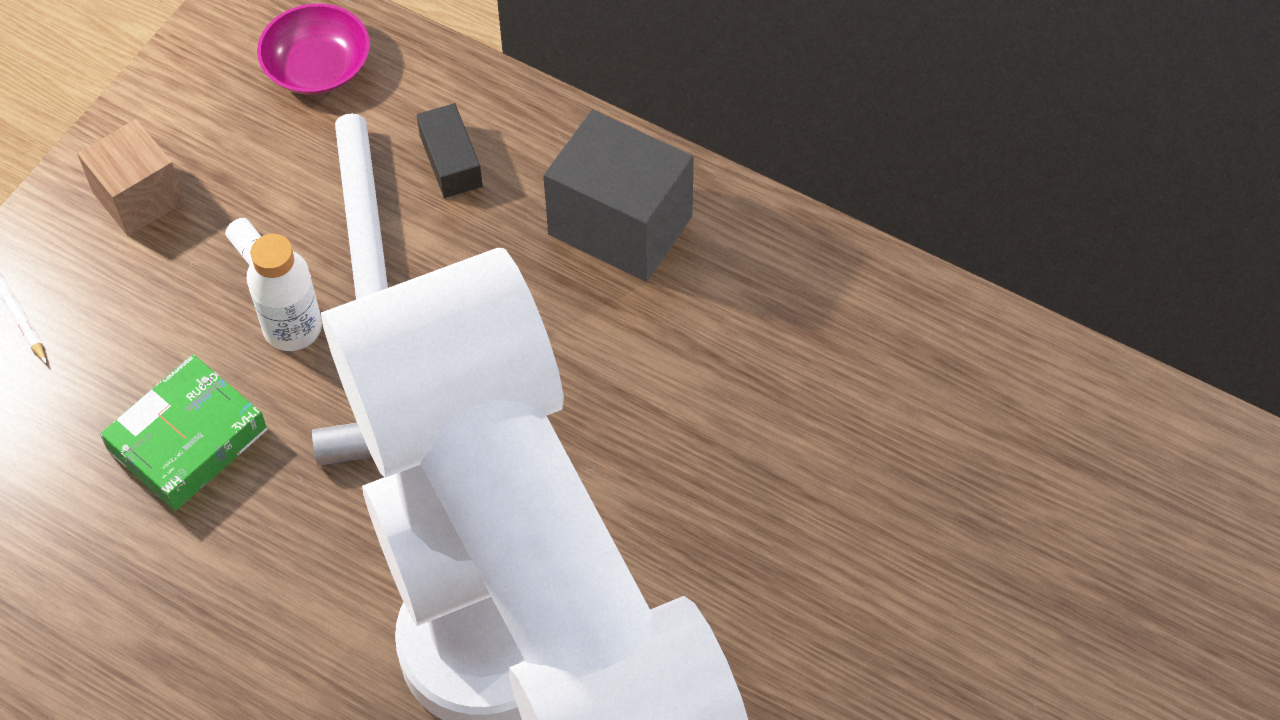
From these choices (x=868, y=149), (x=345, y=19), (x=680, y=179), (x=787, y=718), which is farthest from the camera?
(x=868, y=149)

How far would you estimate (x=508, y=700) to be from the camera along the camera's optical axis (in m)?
1.44

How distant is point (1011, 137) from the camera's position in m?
2.10

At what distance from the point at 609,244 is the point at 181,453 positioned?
14.02 inches

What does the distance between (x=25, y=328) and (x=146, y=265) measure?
0.341ft

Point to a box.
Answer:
(184, 432)

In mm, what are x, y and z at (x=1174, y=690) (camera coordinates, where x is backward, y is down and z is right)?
(-1474, 228, 369)

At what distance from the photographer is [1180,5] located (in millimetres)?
1833

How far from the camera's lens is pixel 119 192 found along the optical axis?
1.63m

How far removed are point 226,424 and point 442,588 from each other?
33.8 cm

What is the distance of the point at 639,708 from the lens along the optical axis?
107.6cm

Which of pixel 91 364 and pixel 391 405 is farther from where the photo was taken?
pixel 91 364

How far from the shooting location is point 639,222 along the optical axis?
5.193 feet

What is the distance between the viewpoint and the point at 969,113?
2102 mm

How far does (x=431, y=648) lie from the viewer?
145.7 centimetres

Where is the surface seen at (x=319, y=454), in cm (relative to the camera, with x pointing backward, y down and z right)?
(-155.0, 6.9, -23.3)

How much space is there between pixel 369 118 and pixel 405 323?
68.0 centimetres

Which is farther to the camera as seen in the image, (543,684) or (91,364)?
(91,364)
